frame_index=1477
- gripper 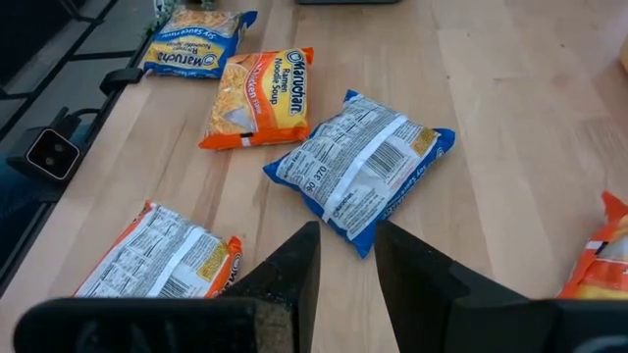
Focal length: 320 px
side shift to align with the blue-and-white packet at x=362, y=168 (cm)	2.6 right
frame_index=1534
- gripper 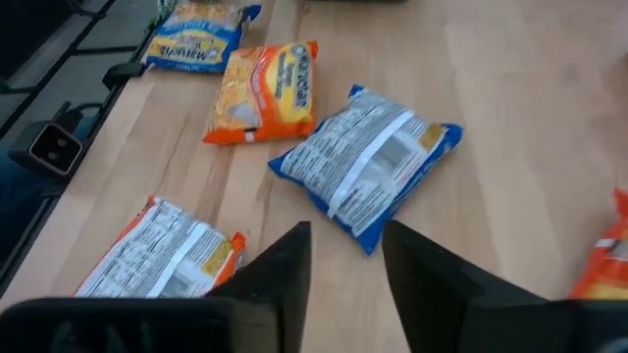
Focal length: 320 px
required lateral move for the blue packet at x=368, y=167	right
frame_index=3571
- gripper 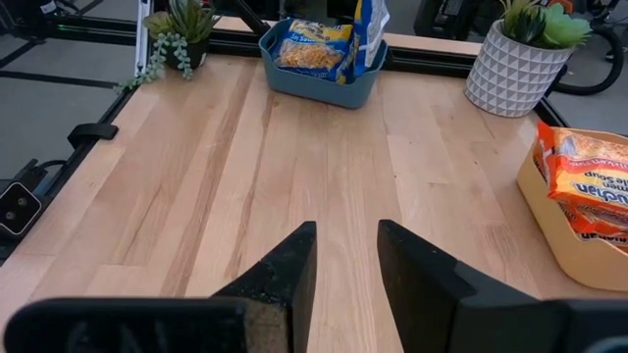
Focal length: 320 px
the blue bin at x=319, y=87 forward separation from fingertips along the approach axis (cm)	43.6
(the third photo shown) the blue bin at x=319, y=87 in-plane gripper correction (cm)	0.5 left, then 1.3 up
